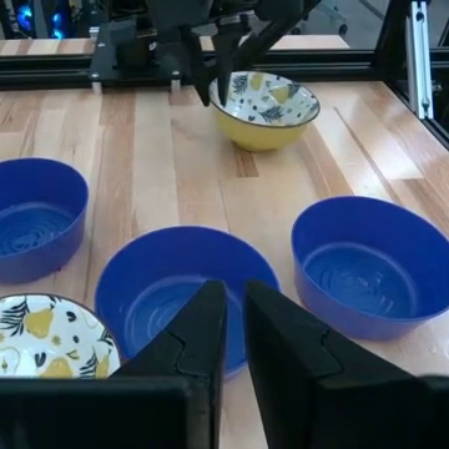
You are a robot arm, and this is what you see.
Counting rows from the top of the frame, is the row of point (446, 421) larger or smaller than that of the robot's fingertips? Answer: larger
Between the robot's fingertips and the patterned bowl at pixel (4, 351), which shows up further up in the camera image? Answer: the robot's fingertips
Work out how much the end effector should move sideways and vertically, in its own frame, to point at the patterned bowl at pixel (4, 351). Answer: 13.7 centimeters to the left, 10.8 centimeters down
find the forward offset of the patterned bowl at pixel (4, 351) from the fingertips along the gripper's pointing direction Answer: 12.0 centimeters
